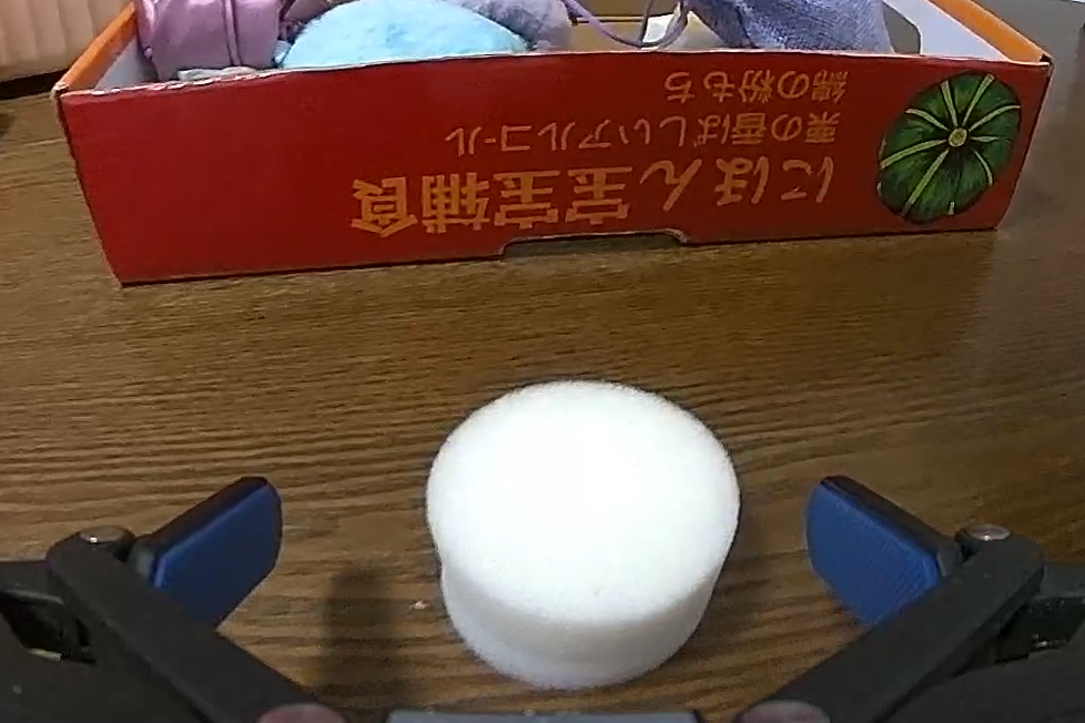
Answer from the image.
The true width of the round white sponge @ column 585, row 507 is 5.5 cm.
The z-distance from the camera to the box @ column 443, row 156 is 23.7 cm.
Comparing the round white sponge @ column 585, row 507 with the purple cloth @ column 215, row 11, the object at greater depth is the purple cloth.
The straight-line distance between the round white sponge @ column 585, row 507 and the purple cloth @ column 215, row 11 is 21.2 cm.
